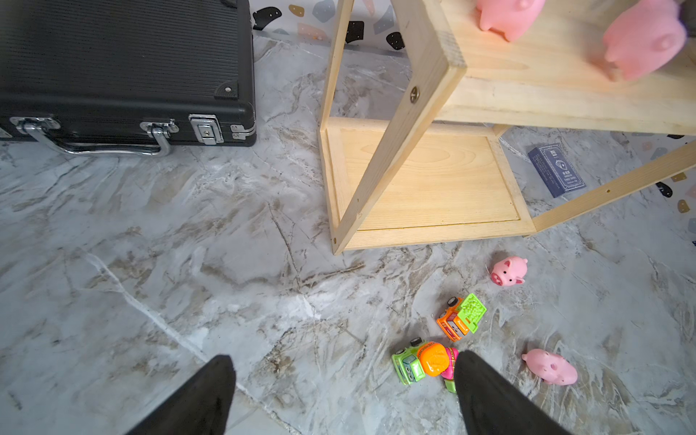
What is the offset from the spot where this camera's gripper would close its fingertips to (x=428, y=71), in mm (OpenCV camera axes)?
(35, -110, 5)

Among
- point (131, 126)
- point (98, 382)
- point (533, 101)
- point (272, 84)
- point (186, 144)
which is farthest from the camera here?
point (272, 84)

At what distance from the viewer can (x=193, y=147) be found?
0.304m

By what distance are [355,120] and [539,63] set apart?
9.12 inches

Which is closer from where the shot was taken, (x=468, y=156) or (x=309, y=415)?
(x=309, y=415)

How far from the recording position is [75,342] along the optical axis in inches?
8.43

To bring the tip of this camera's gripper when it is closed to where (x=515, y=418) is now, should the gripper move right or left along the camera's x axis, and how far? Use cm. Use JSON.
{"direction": "right", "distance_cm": 4.4}

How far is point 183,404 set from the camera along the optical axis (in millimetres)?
69

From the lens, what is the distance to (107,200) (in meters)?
0.260

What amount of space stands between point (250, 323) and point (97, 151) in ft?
0.807

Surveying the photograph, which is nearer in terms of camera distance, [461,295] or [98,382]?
[98,382]

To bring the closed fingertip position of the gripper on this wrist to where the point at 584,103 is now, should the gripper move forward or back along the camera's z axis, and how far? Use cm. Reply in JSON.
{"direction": "forward", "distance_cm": 4.0}

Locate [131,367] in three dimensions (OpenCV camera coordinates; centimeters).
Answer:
(-18.9, 11.7, 21.7)

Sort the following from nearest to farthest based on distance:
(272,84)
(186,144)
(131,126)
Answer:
(131,126), (186,144), (272,84)

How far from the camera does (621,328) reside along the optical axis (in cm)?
35.5

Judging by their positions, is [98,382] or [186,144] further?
[186,144]

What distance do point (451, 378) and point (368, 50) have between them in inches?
20.83

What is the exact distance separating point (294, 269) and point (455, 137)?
314mm

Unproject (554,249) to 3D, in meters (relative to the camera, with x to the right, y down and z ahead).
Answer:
(0.329, 0.035, 0.380)

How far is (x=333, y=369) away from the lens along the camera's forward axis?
25.2 cm

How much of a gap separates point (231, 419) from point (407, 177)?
1.039 feet

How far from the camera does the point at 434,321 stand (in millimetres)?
295

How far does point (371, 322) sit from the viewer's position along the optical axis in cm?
27.8

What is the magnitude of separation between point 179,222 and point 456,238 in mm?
332

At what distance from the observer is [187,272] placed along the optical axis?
9.98 inches

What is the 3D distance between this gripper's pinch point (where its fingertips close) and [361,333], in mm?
187

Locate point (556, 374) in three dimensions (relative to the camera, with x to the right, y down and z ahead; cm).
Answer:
(24.4, 15.9, 27.9)
